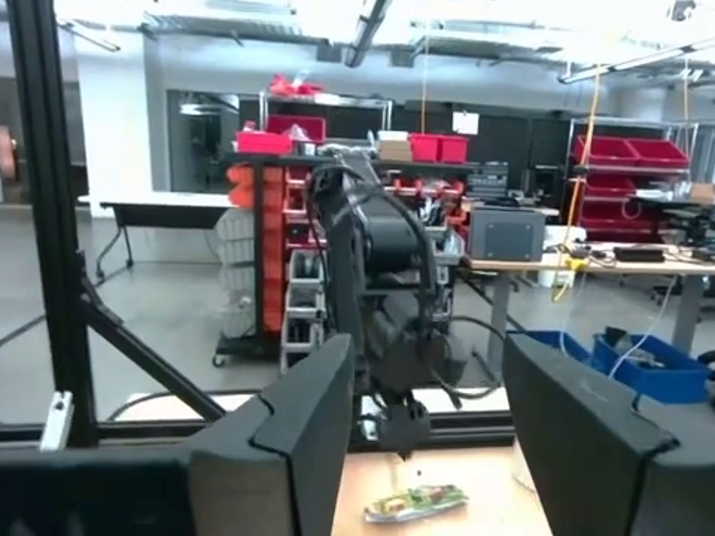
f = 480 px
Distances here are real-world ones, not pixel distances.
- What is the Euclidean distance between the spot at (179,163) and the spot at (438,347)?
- 4.95 m
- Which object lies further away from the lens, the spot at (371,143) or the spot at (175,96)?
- the spot at (175,96)
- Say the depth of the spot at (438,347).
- 0.43 m
